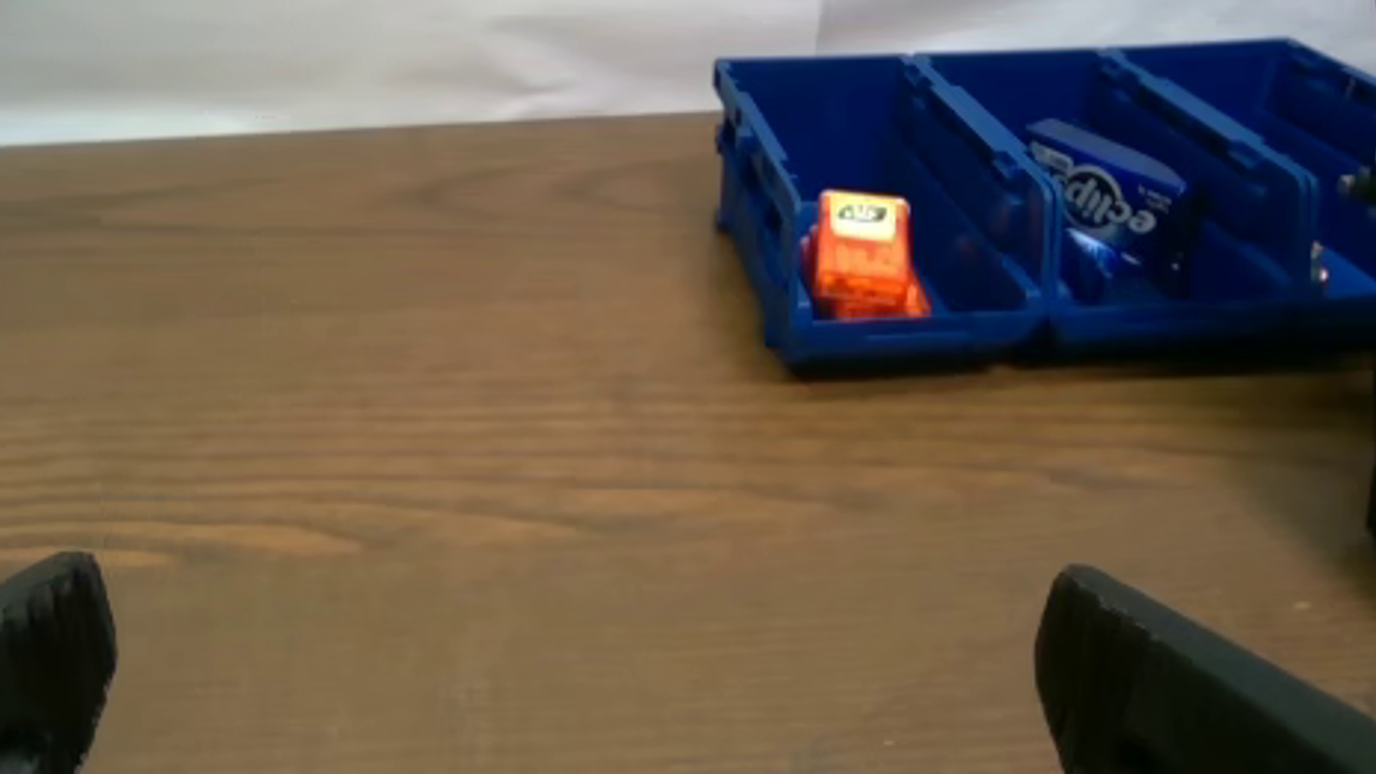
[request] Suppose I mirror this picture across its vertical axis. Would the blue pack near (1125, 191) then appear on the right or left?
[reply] left
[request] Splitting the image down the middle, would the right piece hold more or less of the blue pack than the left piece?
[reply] more
